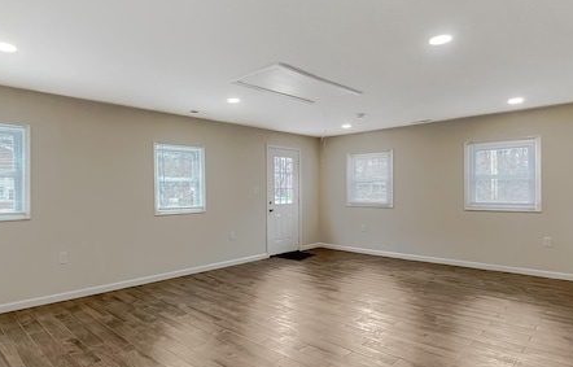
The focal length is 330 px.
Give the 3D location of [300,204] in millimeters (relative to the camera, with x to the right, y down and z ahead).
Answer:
(225, 449, 7163)

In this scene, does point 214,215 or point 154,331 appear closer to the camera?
point 154,331

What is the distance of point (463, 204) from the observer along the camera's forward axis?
237 inches

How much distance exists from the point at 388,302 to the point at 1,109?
4781mm

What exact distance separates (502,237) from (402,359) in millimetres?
3940

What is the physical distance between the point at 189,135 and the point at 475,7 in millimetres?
3878

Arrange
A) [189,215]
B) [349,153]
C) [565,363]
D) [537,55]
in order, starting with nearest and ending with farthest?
1. [565,363]
2. [537,55]
3. [189,215]
4. [349,153]

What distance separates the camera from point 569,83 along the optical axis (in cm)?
424

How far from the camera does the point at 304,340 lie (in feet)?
9.44

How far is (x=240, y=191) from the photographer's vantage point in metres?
5.89

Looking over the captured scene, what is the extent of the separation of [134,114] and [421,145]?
16.2ft

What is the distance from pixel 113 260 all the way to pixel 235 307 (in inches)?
71.6

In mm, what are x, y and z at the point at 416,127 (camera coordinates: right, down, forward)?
(2271, -991, 6503)

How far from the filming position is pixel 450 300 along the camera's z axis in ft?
13.6

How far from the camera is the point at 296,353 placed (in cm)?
263

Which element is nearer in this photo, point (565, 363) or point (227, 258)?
point (565, 363)

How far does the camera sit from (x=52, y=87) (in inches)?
134

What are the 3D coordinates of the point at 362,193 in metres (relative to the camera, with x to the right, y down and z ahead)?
(1.48, 0.23, 7.18)

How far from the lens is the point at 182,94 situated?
3895 millimetres

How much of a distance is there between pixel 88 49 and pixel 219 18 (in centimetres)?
120

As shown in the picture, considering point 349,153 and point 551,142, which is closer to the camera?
point 551,142

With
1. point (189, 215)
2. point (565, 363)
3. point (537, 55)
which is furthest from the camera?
point (189, 215)

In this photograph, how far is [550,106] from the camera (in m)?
5.41
